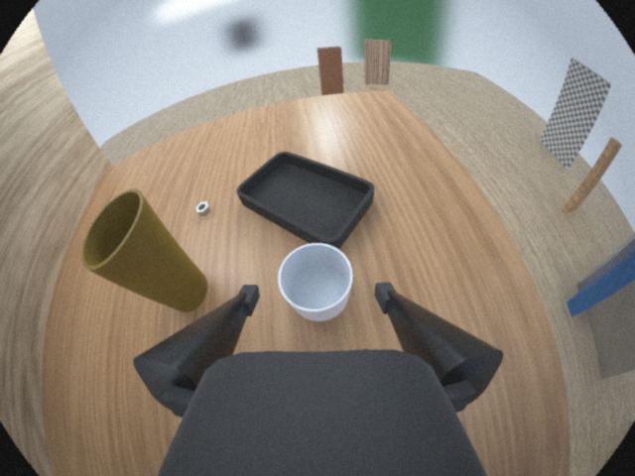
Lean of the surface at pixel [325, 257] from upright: 2 degrees
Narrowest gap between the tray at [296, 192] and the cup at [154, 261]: 8.6 cm
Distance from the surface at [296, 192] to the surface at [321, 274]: 10.5 cm
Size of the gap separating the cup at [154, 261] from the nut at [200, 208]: 7.1 cm
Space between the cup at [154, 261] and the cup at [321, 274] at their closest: 7.9 cm
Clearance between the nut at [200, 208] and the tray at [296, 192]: 4.2 cm
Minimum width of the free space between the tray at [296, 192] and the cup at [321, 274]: 1.4 cm
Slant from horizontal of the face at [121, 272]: 85 degrees
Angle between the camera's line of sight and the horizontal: 56 degrees
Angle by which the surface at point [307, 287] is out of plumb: 90 degrees
